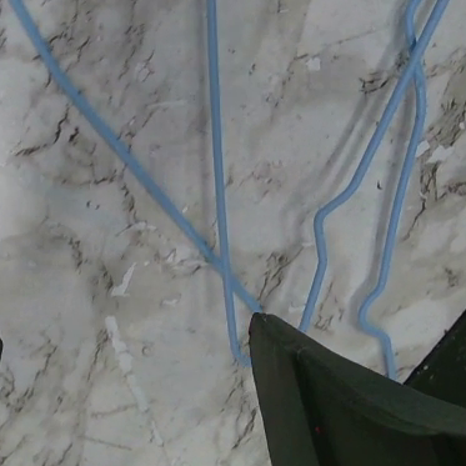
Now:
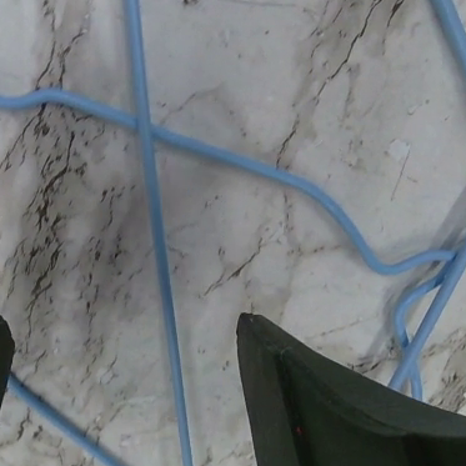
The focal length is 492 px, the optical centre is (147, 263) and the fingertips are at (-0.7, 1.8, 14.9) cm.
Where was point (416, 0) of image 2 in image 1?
out of view
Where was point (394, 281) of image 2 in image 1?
out of view
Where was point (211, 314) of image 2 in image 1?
[242, 8]
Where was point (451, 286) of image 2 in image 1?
out of view
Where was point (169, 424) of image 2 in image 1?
[196, 135]
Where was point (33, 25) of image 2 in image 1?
out of view
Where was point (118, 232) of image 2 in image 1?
out of view
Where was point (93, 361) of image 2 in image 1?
[131, 54]
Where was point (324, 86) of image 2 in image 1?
out of view
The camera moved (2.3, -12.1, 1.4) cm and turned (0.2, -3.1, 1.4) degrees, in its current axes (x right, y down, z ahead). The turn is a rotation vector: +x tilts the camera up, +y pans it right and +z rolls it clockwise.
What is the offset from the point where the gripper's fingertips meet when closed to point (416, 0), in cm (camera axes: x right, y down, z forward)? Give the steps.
In image 1: out of view, so can't triangulate
Depth ≈ 14.2 cm
Right of the camera ≈ 7.9 cm
Down from the camera ≈ -7.7 cm
From the fingertips = (right, down, depth) - fingertips = (7.9, -7.7, 14.2) - (-0.7, 1.8, 14.9) = (8.6, -9.5, -0.7) cm
Is that point where the fingertips would close? no
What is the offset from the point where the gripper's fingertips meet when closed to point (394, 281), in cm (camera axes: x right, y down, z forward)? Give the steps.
In image 1: out of view, so can't triangulate
Depth ≈ 17.9 cm
Right of the camera = (x - centre x) · depth / focal length = (394 - 147) · 17.9 / 492 = 9.0 cm
Down from the camera = (y - centre y) · depth / focal length = (281 - 263) · 17.9 / 492 = 0.7 cm
From the fingertips = (right, down, depth) - fingertips = (9.0, 0.7, 17.9) - (-0.7, 1.8, 14.9) = (9.7, -1.1, 3.0) cm
Is that point where the fingertips would close? no
